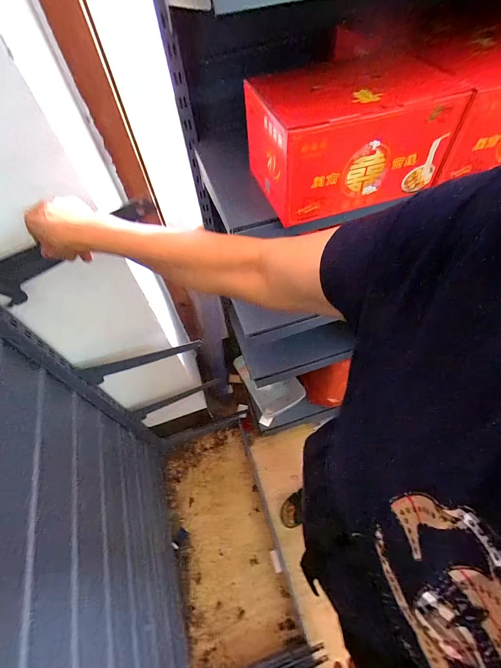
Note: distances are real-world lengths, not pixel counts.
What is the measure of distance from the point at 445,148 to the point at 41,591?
113.8cm

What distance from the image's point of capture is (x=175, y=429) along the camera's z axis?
1289mm

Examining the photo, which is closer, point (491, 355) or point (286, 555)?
point (491, 355)

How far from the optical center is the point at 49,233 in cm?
38.1

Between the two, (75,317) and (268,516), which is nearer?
(75,317)

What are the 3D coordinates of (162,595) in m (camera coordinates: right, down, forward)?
(-0.315, 0.938, 1.092)

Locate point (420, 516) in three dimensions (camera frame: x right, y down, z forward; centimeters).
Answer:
(12.0, 12.9, 21.5)

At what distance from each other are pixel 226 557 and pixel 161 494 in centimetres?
36.3

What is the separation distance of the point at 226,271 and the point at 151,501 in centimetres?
124.9

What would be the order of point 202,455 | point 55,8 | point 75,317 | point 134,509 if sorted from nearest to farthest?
point 55,8 → point 75,317 → point 134,509 → point 202,455

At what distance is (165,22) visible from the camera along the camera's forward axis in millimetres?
514

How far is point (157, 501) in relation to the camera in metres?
1.283

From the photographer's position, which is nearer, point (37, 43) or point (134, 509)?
point (37, 43)

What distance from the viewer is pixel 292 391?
4.336 feet

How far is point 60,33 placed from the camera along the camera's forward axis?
0.482 metres

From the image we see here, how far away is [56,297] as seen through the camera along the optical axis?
0.632 meters

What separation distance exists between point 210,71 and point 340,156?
0.349 m

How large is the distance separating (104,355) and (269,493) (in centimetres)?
95.4

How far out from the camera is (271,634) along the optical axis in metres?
1.062

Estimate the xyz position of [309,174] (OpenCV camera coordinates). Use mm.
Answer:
(83, -224, 429)

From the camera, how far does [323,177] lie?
438 millimetres

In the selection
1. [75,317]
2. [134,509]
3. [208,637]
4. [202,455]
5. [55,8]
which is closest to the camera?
[55,8]

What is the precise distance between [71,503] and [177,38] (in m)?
1.022
